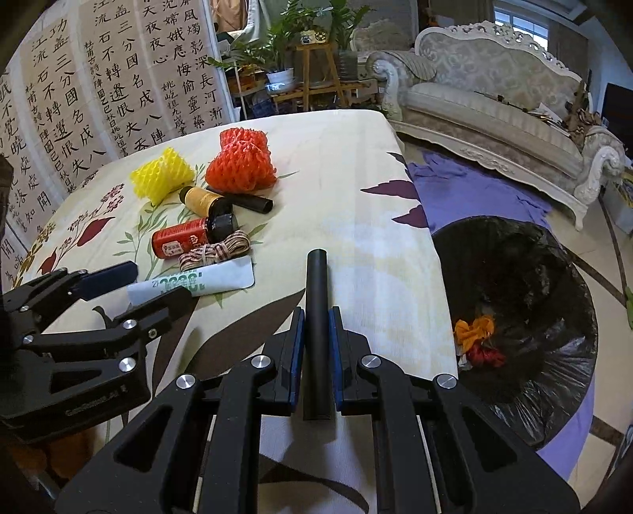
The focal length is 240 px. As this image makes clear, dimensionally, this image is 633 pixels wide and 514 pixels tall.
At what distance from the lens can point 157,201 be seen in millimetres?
235

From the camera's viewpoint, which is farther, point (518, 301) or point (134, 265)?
point (518, 301)

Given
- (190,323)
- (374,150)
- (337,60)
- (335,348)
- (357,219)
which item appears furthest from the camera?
(337,60)

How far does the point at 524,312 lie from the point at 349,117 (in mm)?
408

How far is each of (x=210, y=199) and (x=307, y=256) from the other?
98 mm

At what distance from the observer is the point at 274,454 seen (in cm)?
8.4

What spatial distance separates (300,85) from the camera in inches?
45.53

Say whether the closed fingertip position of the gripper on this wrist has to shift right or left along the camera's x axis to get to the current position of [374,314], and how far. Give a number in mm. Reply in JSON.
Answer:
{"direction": "right", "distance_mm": 30}

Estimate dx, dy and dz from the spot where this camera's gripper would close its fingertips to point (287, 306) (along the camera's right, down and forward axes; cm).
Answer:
(-1.9, -0.7, 1.0)

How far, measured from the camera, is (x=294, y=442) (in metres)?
0.088

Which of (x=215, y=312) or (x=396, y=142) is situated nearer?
(x=215, y=312)

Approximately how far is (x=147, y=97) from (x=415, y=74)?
64.42 inches

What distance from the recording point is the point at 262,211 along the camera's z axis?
19.2cm

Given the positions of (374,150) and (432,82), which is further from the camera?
(432,82)

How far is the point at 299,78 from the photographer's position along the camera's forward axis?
3.693 feet

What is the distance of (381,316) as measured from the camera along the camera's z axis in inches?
4.99

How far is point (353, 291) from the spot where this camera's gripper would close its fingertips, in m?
0.027

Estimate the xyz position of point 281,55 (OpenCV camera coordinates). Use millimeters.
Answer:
(-206, -1140, 1037)

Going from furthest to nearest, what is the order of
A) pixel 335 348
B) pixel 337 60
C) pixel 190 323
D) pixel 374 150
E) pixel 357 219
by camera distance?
pixel 337 60 → pixel 374 150 → pixel 357 219 → pixel 190 323 → pixel 335 348

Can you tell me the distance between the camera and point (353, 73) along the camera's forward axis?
1.160 m

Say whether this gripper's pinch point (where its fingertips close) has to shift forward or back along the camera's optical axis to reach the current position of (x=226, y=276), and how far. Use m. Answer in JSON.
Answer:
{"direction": "forward", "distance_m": 0.021}

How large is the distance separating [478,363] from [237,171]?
0.374m

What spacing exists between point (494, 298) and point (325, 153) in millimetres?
332

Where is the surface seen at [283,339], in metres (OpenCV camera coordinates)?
(-0.014, 0.034, 0.094)

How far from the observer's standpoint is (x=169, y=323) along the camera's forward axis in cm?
10.7

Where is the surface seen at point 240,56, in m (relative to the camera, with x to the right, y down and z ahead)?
(-0.440, -1.136, 0.993)

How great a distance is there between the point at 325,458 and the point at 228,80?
1580 mm
